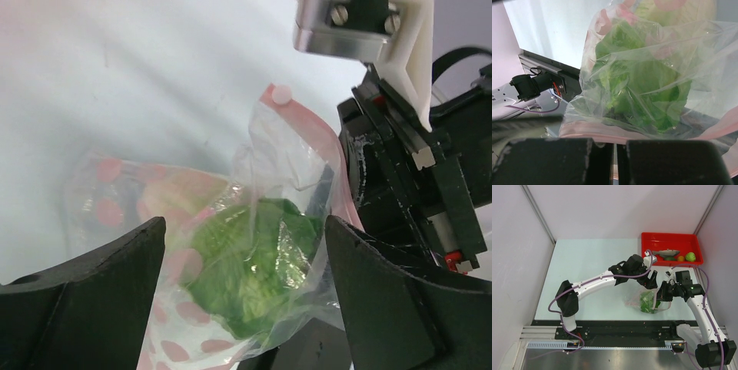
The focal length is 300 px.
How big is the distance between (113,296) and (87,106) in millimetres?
272

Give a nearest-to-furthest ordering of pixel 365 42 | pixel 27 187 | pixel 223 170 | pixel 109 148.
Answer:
pixel 365 42
pixel 27 187
pixel 109 148
pixel 223 170

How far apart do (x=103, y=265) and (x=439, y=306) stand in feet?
0.28

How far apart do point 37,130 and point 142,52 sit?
5.40 inches

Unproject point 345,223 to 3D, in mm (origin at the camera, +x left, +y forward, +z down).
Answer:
(-44, 137, 19)

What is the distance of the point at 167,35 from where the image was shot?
0.35 metres

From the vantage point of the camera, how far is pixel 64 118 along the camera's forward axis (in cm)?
29.8

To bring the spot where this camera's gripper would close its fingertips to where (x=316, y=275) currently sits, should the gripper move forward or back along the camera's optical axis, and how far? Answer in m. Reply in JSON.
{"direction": "forward", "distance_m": 0.049}

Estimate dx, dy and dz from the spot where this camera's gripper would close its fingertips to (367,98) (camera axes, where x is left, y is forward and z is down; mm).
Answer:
(-62, 4, -59)

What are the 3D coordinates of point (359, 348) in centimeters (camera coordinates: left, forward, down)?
(-4.0, 10.8, 6.0)

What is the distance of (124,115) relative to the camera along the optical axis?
32.3cm

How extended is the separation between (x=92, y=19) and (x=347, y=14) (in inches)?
12.26

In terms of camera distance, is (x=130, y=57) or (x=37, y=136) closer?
(x=37, y=136)

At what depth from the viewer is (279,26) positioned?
427 millimetres

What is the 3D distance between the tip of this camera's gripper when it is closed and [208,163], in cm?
21.4

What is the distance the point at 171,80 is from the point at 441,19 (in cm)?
42.7

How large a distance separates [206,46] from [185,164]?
15.0cm

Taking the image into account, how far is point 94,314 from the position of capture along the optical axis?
8.2 cm

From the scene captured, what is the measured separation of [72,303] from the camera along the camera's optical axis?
0.07m

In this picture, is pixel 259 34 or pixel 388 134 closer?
pixel 388 134

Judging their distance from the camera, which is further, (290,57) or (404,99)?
(290,57)

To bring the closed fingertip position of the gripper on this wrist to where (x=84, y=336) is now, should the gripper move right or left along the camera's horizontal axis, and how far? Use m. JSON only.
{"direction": "left", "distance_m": 0.041}

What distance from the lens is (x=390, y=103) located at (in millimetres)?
142

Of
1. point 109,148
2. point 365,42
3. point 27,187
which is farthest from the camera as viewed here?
point 109,148

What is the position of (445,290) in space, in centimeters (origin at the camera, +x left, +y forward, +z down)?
(-4.1, 6.2, 2.3)

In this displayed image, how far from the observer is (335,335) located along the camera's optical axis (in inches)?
15.94

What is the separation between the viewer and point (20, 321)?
0.183 feet
